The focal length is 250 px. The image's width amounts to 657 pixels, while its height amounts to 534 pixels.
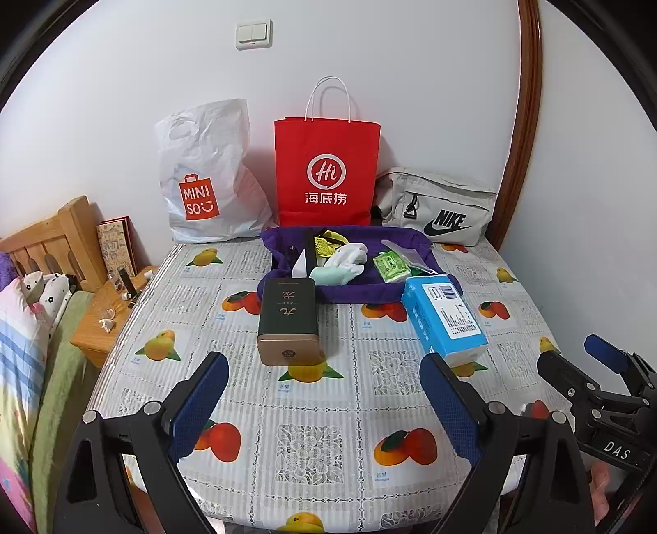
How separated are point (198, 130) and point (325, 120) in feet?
0.841

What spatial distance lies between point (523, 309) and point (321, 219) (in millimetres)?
532

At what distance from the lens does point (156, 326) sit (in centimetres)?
36.7

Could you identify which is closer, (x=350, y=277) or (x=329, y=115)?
(x=350, y=277)

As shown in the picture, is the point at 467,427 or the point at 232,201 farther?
the point at 232,201

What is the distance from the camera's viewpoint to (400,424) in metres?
0.281

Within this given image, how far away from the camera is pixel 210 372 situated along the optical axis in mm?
91

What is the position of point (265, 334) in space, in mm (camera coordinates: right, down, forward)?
(-74, 61, 308)

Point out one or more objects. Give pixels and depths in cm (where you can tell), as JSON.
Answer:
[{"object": "grey Nike pouch", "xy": [437, 206], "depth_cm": 55.5}, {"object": "dark green box", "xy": [288, 318], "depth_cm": 32.8}, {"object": "white Miniso bag", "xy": [205, 177], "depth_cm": 42.7}, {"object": "green packet", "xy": [391, 267], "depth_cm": 47.1}, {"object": "wooden nightstand", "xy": [91, 326]}, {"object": "red paper bag", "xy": [327, 173], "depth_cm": 51.8}]

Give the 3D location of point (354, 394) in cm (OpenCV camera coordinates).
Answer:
(4.0, 14.5, 31.4)

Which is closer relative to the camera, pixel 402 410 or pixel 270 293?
pixel 402 410

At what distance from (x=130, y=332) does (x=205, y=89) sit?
0.594 meters

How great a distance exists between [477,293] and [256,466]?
1.703 ft

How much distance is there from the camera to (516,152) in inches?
21.17

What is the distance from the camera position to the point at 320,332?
39.2 centimetres

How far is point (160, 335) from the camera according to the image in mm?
355

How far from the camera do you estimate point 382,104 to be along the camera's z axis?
0.513 m

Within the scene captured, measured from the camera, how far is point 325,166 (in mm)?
509
